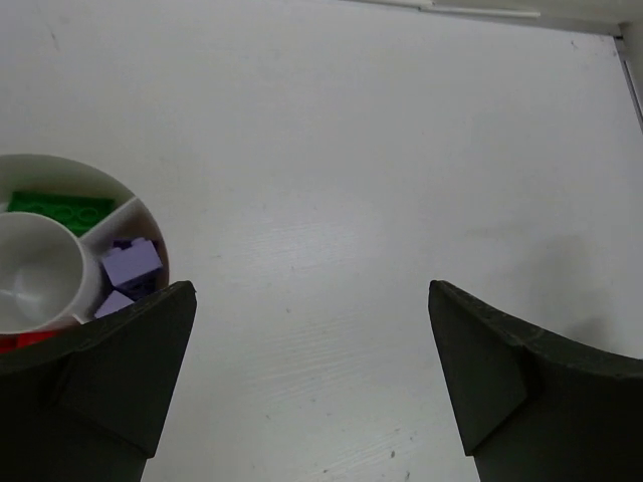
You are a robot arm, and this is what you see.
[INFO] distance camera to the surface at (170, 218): 34cm
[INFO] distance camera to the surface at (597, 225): 55cm
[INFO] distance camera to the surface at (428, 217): 44cm
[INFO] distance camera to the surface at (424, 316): 42cm
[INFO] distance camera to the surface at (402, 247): 42cm
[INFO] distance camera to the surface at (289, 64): 41cm
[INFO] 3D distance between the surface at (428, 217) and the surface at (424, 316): 11cm
